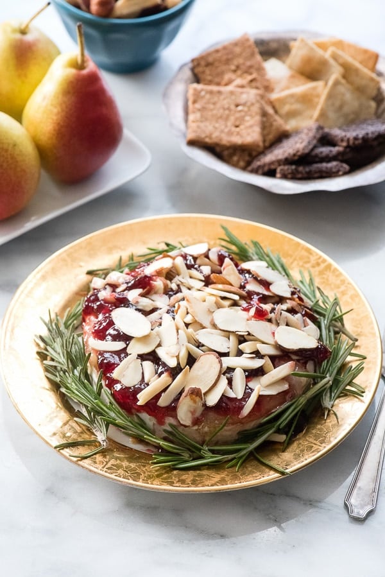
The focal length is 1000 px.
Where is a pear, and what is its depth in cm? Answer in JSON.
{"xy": [73, 117], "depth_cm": 62.3}
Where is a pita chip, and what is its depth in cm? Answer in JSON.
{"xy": [342, 104], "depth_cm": 68.7}
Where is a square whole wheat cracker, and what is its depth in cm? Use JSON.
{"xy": [231, 63], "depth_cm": 70.9}
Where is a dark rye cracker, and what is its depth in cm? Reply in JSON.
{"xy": [287, 149], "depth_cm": 64.4}
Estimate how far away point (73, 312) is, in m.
0.551
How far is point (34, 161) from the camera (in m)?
0.621
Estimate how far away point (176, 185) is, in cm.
67.5
